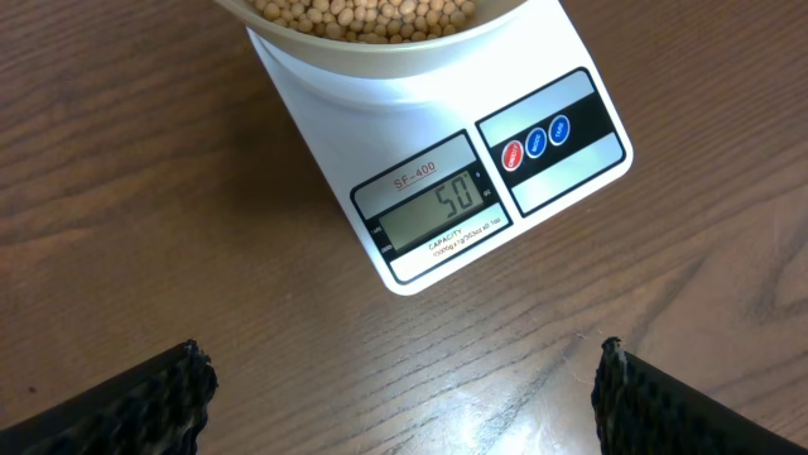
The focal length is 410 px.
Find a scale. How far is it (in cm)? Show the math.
Pixel: (461, 149)
Edges: (322, 168), (574, 30)
Size in pixels = √((574 - 322)² + (168 - 30)²) = 287 px
Real size ≈ 15.3 cm
Distance = focal length · real size / size in pixels = 410 · 15.3 / 287 = 21.9 cm
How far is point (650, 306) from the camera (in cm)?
22.6
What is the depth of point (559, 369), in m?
0.22
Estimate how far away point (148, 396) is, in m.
0.08
